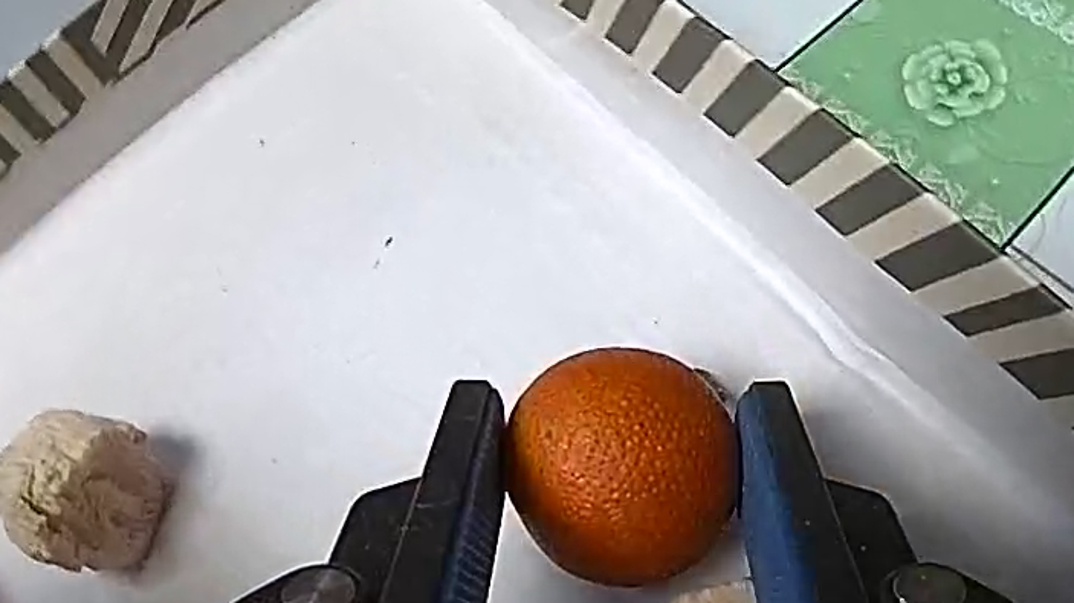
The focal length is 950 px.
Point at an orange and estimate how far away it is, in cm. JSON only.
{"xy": [625, 458], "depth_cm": 10.8}
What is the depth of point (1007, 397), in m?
0.11
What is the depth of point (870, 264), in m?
0.12
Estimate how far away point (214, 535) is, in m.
0.14
